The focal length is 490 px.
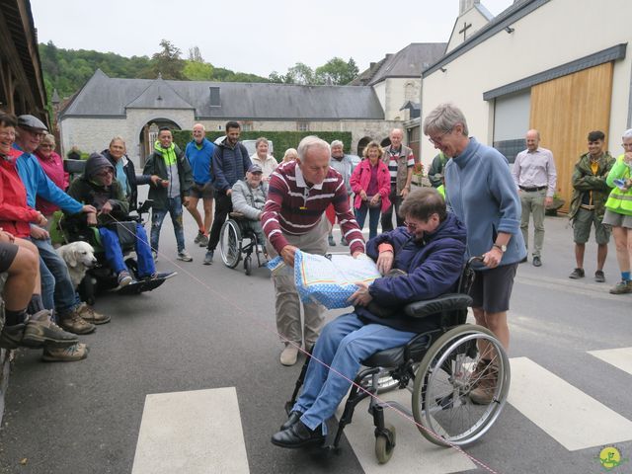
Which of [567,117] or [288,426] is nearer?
[288,426]

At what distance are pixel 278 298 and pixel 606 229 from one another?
15.0ft

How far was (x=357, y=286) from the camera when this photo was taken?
277 centimetres

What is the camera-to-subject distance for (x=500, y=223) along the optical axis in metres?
3.00

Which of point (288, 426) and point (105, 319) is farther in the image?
point (105, 319)

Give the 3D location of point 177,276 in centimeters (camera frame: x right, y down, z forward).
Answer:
(-186, 54, 660)

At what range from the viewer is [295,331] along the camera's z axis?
397 cm

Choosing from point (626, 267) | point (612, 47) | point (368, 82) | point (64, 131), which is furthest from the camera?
point (368, 82)

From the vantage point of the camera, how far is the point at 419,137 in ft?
101

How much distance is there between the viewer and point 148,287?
5.36 m

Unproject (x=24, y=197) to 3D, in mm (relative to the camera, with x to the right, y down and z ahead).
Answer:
(-2340, -321, 3943)

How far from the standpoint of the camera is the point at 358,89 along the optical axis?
56812mm

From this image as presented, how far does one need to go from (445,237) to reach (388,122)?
49.3m

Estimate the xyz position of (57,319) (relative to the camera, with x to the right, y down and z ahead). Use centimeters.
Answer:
(-240, 77, 458)

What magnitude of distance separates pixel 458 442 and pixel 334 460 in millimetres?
687

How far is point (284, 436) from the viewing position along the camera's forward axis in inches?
97.2

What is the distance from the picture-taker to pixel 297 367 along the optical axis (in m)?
3.76

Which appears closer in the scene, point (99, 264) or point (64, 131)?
point (99, 264)

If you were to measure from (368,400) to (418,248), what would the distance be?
1127mm

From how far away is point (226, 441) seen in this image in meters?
2.75

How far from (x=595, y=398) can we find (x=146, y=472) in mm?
2830

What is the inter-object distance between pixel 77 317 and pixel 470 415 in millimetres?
3481

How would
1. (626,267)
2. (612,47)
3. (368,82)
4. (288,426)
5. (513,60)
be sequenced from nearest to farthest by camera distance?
(288,426), (626,267), (612,47), (513,60), (368,82)
